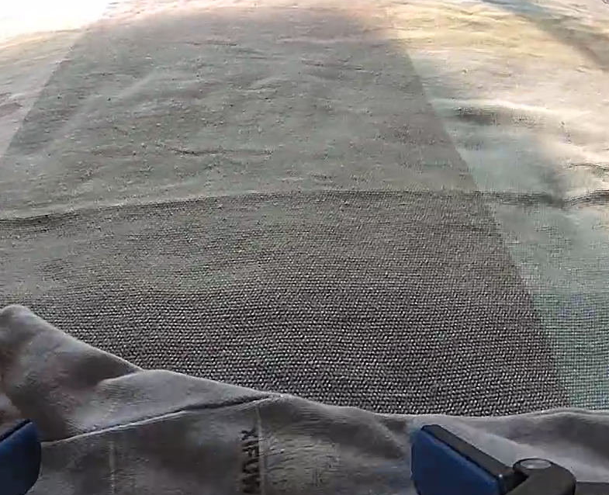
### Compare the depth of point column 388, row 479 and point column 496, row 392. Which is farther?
point column 496, row 392

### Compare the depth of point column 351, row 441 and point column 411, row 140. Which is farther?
point column 411, row 140

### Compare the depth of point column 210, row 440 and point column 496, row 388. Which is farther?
point column 496, row 388

